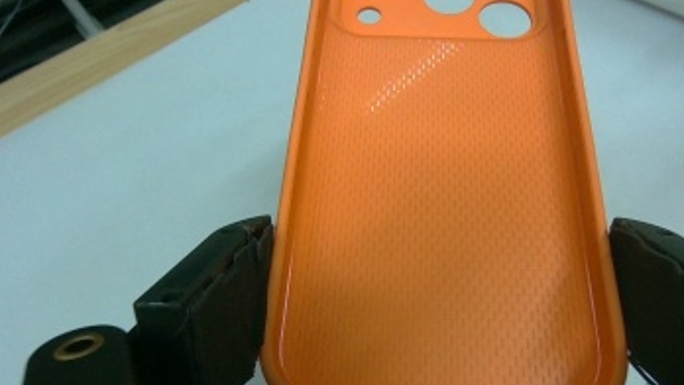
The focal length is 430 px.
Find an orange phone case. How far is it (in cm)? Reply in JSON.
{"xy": [445, 228], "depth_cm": 10.2}
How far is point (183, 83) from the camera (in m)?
0.280
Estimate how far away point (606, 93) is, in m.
0.246
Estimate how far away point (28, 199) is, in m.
0.239
